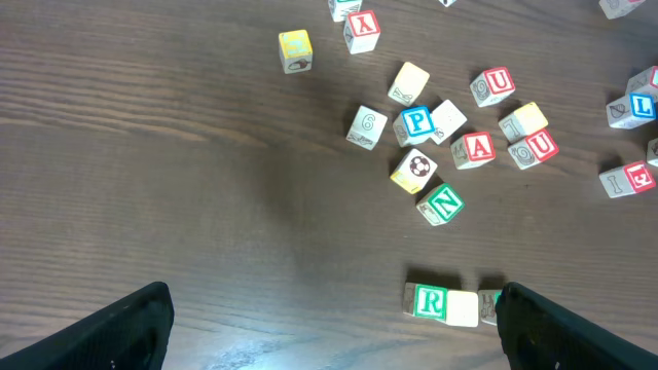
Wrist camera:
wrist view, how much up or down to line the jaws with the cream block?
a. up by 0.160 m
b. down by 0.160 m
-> b
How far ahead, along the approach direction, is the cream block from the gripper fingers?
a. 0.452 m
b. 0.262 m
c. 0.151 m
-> c
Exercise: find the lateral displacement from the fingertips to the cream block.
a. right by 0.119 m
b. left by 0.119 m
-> a
